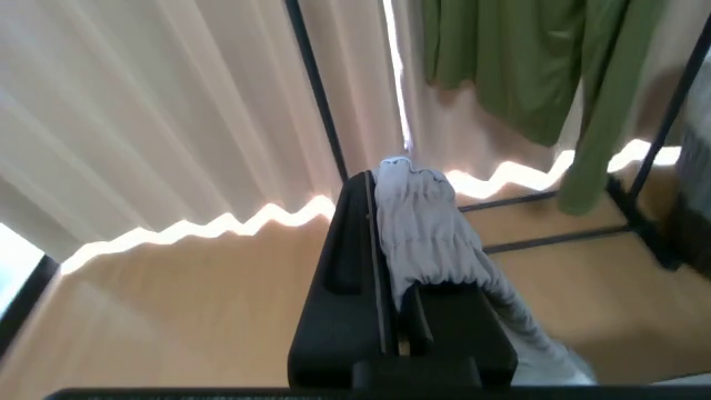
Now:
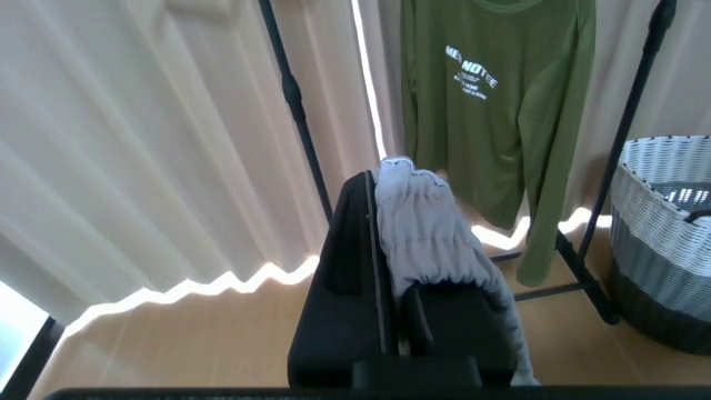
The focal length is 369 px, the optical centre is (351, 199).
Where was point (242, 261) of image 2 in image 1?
[242, 202]
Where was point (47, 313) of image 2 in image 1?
[43, 252]
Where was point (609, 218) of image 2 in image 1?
[675, 149]
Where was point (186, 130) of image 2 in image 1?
[162, 30]
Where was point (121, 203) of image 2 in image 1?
[99, 124]
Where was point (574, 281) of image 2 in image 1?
[624, 223]
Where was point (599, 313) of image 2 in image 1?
[655, 258]
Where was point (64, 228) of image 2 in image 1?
[43, 153]
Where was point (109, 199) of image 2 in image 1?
[85, 118]
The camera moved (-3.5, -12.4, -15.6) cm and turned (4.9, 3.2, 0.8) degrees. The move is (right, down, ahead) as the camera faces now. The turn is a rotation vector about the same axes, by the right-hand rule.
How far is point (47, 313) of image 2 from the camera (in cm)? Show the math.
In image 1: (43, 252)
Lens distortion: small
With the camera's turn undone = (43, 252) rotated by (-4.9, -3.2, -0.8) degrees = (1, 293)
Shift in x = 1 - 47 = -46 px
Pixels from centre = 1 - 351 = -350 px
Depth = (focal length × move right - pixels from centre × move ahead) / shift = (369 × (-3.5) - (-350) × (-15.6)) / (-46) = (-1291.5 - 5460) / (-46) = -6751.5 / (-46) = 146.8 cm
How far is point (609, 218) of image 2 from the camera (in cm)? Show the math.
In image 1: (675, 149)
Lens distortion: small
With the camera's turn undone = (675, 149) rotated by (-4.9, -3.2, -0.8) degrees = (637, 178)
Shift in y = 178 - 218 = -40 px
Pixels from centre = 178 - 199 = -21 px
Depth = (focal length × move down - pixels from centre × move ahead) / shift = (369 × (-12.4) - (-21) × (-15.6)) / (-40) = (-4575.6 - 327.6) / (-40) = -4903.2 / (-40) = 122.6 cm
